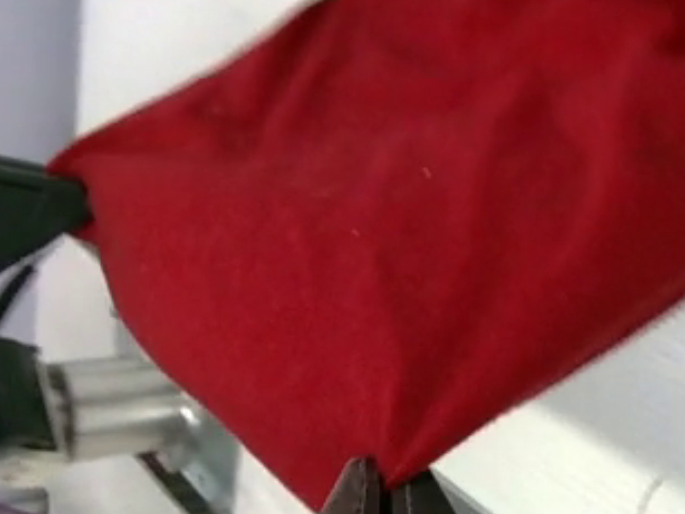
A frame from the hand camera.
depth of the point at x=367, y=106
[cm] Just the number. 31.3
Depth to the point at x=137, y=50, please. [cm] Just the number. 62.2
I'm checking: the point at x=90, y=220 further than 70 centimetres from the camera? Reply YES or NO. NO
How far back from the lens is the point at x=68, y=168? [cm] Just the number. 33.8
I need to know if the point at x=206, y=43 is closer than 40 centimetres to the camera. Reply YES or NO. NO
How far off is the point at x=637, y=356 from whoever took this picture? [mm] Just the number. 292
